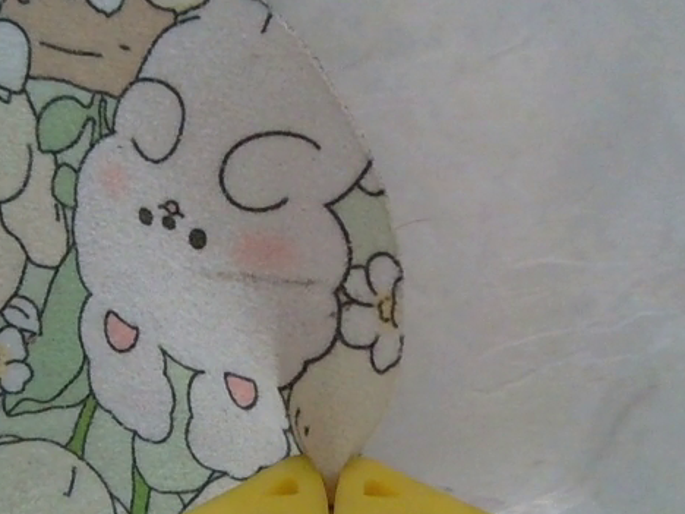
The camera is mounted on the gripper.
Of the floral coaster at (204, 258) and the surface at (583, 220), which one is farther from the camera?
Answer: Probably the surface at (583, 220).
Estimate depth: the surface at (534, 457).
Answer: Somewhere near 14.2 centimetres.
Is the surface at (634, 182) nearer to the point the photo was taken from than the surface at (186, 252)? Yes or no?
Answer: no
